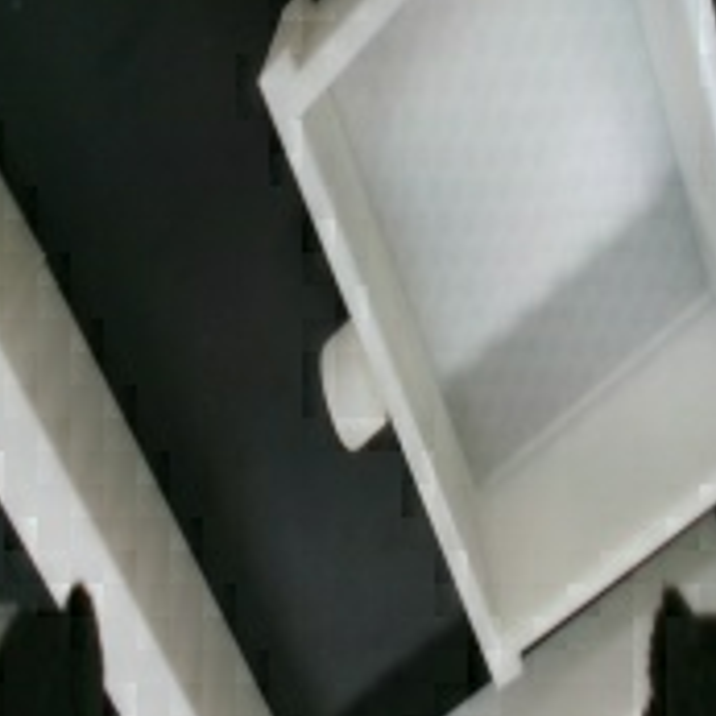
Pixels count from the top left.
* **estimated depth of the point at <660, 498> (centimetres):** 16.8
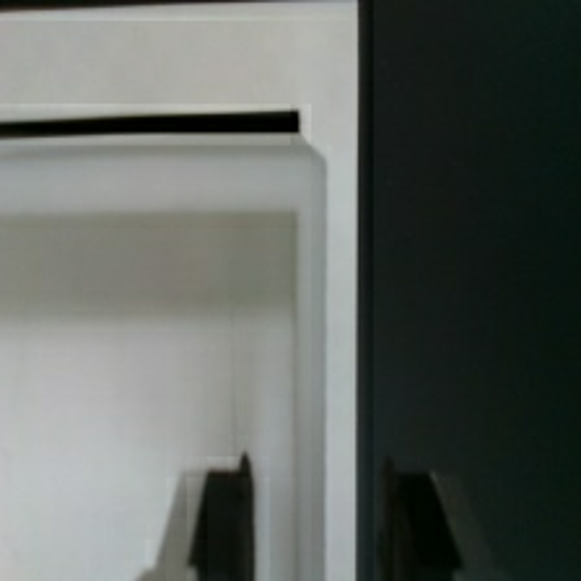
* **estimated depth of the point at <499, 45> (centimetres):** 16.9
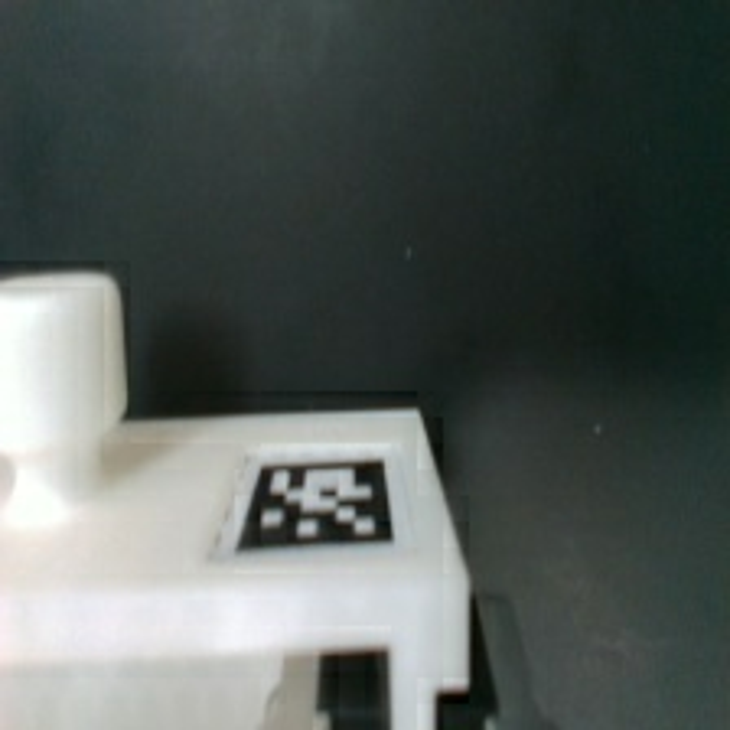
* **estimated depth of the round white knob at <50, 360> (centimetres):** 6.5
